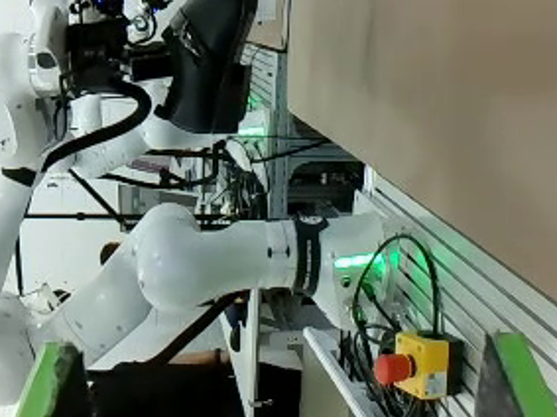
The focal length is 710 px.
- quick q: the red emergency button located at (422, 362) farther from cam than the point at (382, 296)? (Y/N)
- N.
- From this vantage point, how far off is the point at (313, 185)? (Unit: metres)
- About 2.209 metres.
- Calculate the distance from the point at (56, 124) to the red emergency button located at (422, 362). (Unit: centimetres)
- About 56.8 centimetres.
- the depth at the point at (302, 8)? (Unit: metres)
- About 1.162 metres.
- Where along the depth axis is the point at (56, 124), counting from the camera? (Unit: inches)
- About 36.3 inches.
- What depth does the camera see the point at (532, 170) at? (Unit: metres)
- About 0.466 metres.
